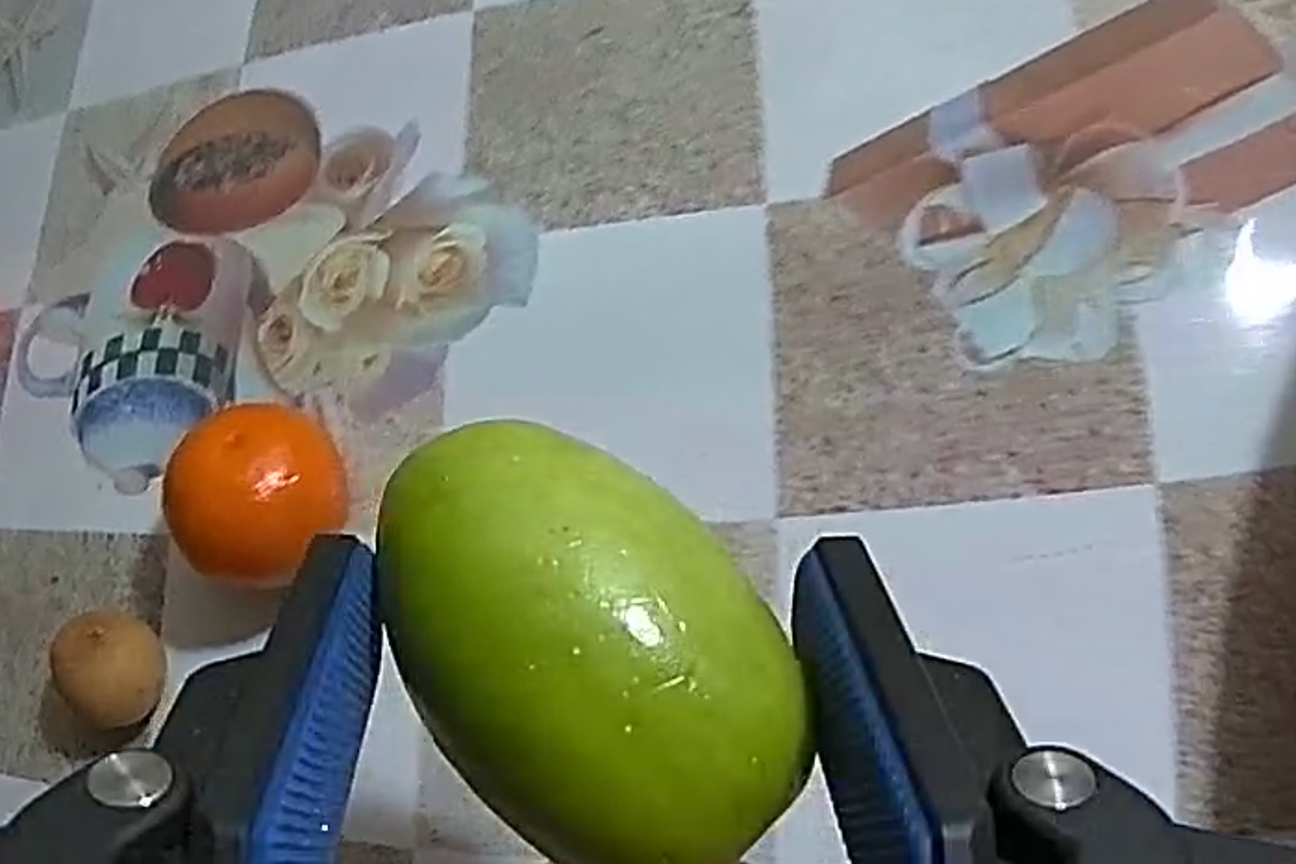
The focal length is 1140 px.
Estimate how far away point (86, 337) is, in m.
0.267
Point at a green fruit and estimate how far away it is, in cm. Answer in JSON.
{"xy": [585, 652], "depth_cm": 9.8}
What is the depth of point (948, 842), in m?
0.067
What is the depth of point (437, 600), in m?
0.104
